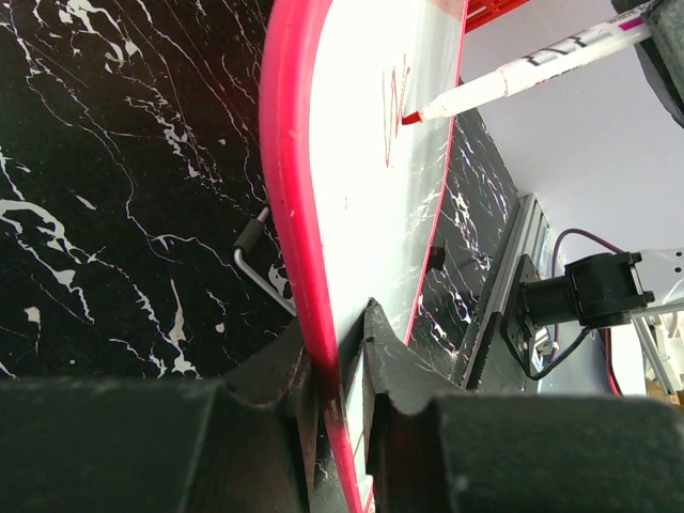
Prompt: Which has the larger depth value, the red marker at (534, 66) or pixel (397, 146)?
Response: It would be pixel (397, 146).

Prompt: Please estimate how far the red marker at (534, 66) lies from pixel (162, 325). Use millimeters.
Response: Best guess: 202 millimetres.

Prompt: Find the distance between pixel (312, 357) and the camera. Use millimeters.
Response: Its depth is about 100 millimetres.

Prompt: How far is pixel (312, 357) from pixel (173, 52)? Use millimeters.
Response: 256 millimetres or so.

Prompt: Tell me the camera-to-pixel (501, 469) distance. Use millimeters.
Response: Looks like 31 millimetres.

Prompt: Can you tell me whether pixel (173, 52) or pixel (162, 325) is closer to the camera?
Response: Pixel (162, 325), by the look of it.

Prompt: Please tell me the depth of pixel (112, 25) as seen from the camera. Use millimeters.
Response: Around 244 millimetres.

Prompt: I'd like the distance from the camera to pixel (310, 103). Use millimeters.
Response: Estimated at 62 millimetres.

